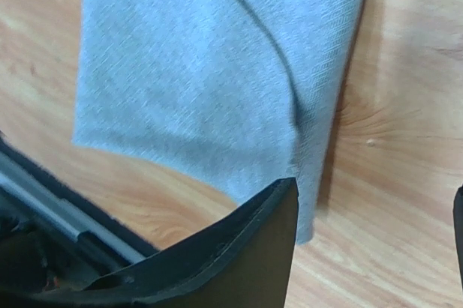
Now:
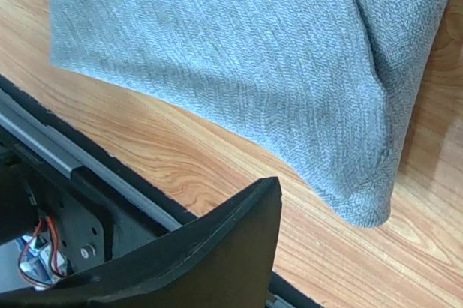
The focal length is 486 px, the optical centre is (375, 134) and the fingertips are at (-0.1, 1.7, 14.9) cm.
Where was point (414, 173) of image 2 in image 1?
[333, 204]
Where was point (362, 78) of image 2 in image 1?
[289, 131]
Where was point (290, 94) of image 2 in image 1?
[248, 149]
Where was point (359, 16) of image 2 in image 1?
[292, 89]
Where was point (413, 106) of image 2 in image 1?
[325, 152]
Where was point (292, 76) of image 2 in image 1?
[251, 136]
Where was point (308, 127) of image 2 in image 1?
[258, 173]
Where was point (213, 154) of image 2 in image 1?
[192, 207]
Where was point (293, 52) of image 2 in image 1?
[253, 119]
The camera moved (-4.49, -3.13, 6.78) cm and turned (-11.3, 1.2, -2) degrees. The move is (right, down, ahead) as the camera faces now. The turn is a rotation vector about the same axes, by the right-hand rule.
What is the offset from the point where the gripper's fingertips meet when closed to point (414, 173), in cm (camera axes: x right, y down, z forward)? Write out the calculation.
In image 1: (333, 204)
Lens distortion: small
With the camera's turn undone = (333, 204) rotated by (11.3, -1.2, 2) degrees = (322, 106)
Parallax in x = 322 - 414 = -92 px
Pixels from centre = 322 - 375 = -53 px
Depth = (focal length * move right - pixels from centre * move ahead) / parallax = (486 * (-4.49) - (-53) * 6.78) / (-92) = (-2182.14 - (-359.34)) / (-92) = -1822.8 / (-92) = 19.8 cm
Right of the camera = (x - centre x) * depth / focal length = (414 - 375) * 19.8 / 486 = 1.6 cm
Down from the camera = (y - centre y) * depth / focal length = (173 - 134) * 19.8 / 486 = 1.6 cm
Offset = (right, down, depth) - fingertips = (1.6, 1.6, 19.8) - (-0.1, 1.7, 14.9) = (1.7, -0.1, 4.9) cm
Between the fingers? no
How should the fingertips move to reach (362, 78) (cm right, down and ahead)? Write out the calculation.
In image 1: (289, 131)
Lens distortion: small
With the camera's turn undone = (289, 131) rotated by (11.3, -1.2, 2) degrees = (278, 30)
Parallax in x = 278 - 362 = -84 px
Pixels from centre = 278 - 375 = -97 px
Depth = (focal length * move right - pixels from centre * move ahead) / parallax = (486 * (-4.49) - (-97) * 6.78) / (-84) = (-2182.14 - (-657.66)) / (-84) = -1524.48 / (-84) = 18.1 cm
Right of the camera = (x - centre x) * depth / focal length = (362 - 375) * 18.1 / 486 = -0.5 cm
Down from the camera = (y - centre y) * depth / focal length = (78 - 134) * 18.1 / 486 = -2.1 cm
Offset = (right, down, depth) - fingertips = (-0.5, -2.1, 18.1) - (-0.1, 1.7, 14.9) = (-0.4, -3.8, 3.2) cm
Between the fingers? no
